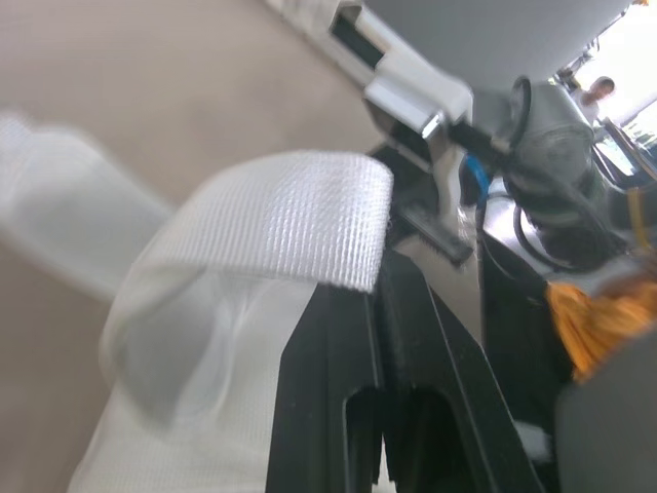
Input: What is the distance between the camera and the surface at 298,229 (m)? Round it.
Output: 0.07 m
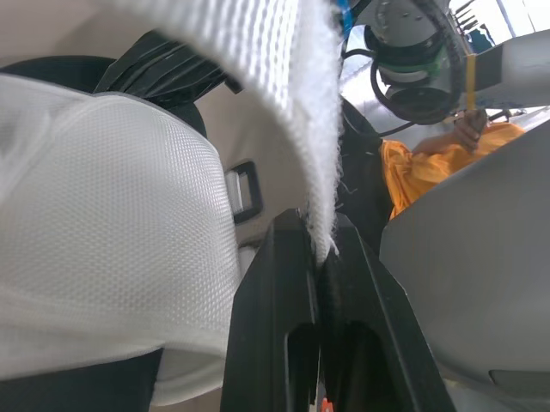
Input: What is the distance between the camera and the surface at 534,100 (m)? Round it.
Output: 0.26 m
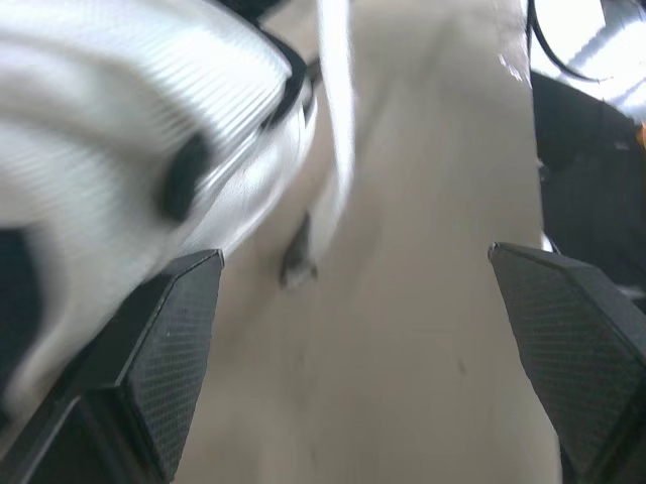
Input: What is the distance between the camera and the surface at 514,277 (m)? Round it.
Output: 0.09 m
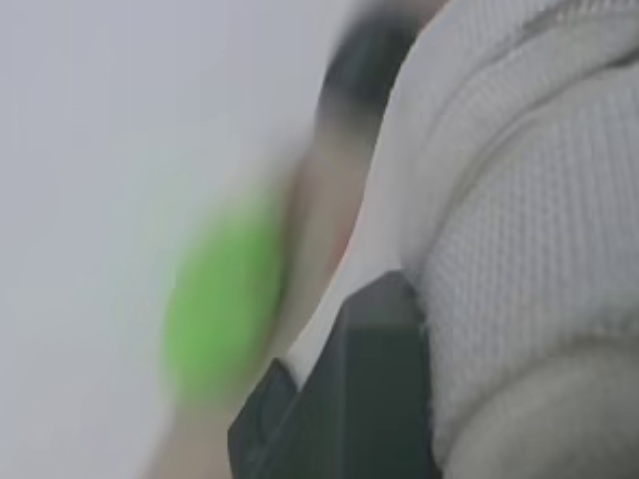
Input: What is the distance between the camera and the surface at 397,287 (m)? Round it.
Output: 0.07 m
